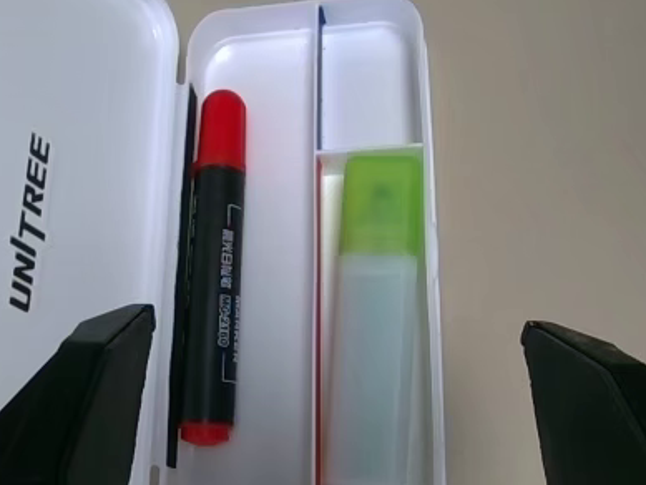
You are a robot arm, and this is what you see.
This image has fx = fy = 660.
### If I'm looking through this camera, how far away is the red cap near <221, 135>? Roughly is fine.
Looks like 23 cm.

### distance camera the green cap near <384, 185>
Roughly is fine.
It's roughly 22 cm from the lens.

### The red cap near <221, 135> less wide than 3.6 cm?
yes

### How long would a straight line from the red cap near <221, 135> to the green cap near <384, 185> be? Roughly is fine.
Best guess: 6 cm.

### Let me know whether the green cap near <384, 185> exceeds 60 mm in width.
no

